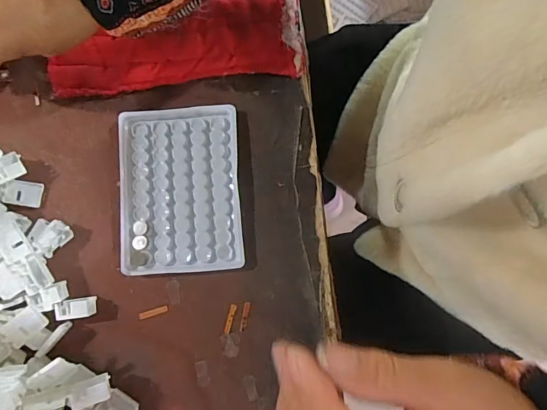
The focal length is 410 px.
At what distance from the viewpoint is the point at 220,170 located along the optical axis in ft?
1.067

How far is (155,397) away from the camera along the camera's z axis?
0.303 m

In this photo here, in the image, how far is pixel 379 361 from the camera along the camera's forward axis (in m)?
0.170

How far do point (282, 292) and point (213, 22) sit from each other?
23.0 cm

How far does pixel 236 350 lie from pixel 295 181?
5.41 inches

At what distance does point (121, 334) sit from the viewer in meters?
0.310

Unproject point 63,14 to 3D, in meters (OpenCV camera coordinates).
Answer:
(-0.140, -0.127, 0.269)

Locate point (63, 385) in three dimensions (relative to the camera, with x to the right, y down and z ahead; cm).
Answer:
(-14.6, 12.6, 28.1)

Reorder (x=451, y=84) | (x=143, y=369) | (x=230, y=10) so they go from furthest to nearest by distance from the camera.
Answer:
(x=230, y=10), (x=143, y=369), (x=451, y=84)

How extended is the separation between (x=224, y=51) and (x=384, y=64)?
0.636 ft

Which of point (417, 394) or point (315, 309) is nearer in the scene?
point (417, 394)

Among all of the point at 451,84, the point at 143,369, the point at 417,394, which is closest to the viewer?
the point at 417,394

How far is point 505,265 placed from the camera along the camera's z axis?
233mm

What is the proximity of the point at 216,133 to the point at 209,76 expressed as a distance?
0.166 feet

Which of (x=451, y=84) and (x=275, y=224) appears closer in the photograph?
(x=451, y=84)

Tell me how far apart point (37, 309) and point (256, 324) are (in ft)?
0.528

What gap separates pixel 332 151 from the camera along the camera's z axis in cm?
49.2

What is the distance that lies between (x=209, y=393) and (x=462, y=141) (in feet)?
0.800

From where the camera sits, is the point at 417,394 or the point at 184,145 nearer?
the point at 417,394

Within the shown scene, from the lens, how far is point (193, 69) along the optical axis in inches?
13.23

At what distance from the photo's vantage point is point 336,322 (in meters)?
0.311

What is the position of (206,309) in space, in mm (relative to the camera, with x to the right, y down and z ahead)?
(-51, 80, 312)

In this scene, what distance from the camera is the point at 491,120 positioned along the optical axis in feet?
0.689
